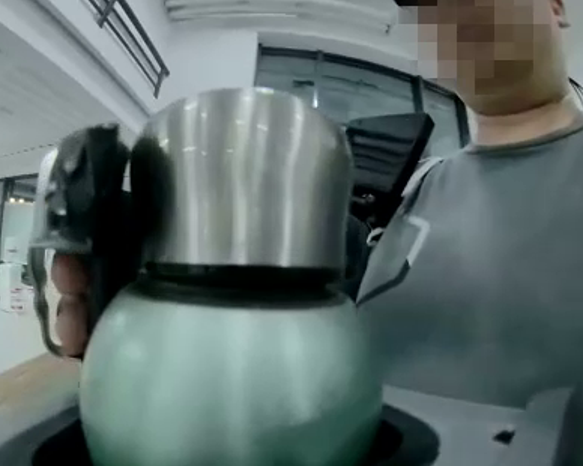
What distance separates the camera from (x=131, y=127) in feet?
6.140

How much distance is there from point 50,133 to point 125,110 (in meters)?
1.720

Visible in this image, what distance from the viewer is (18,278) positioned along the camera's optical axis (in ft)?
6.586

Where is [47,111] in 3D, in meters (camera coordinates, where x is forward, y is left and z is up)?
(1.539, 2.585, 1.601)

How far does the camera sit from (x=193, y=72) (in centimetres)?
276.6

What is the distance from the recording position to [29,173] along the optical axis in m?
2.434

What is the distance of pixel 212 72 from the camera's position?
2785mm

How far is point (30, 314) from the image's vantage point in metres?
1.847

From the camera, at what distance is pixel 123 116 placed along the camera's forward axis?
1719 millimetres

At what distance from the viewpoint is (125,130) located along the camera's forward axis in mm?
1877

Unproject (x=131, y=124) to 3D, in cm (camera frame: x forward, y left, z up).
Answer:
(185.8, 151.1, 119.0)

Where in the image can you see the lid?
(241, 182)
